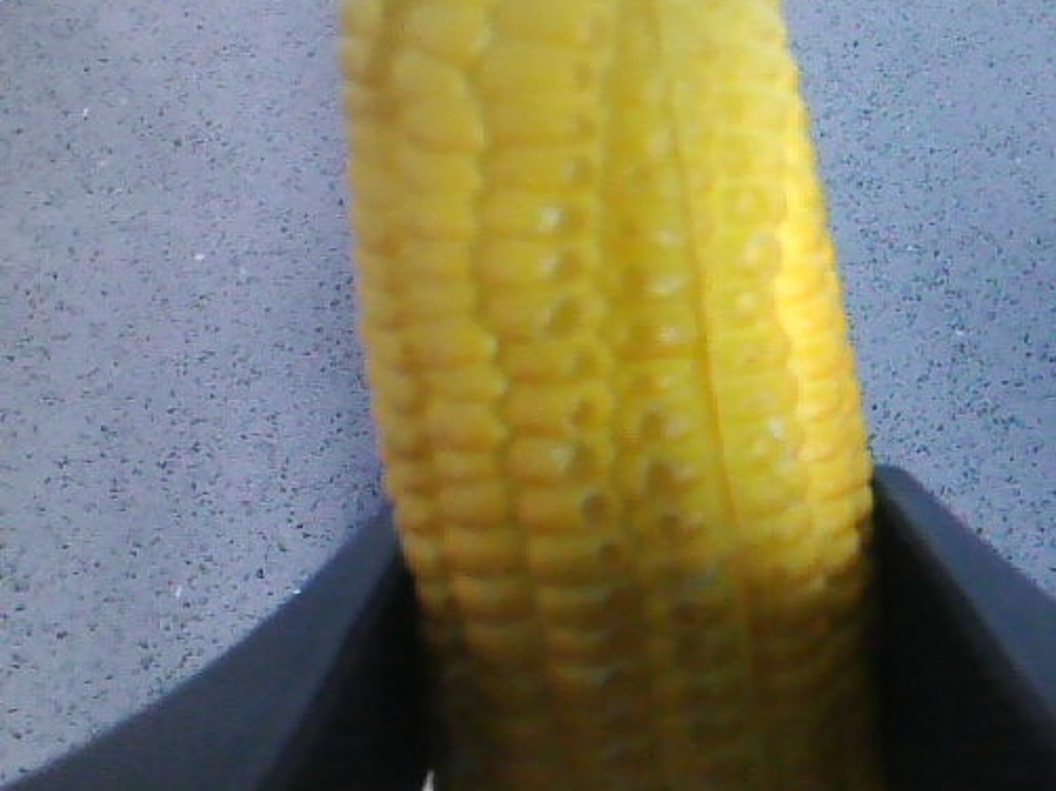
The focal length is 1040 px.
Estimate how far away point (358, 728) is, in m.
0.082
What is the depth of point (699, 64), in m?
0.087
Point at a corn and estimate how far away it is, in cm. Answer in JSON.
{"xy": [619, 419], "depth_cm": 8.7}
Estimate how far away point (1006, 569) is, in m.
0.090
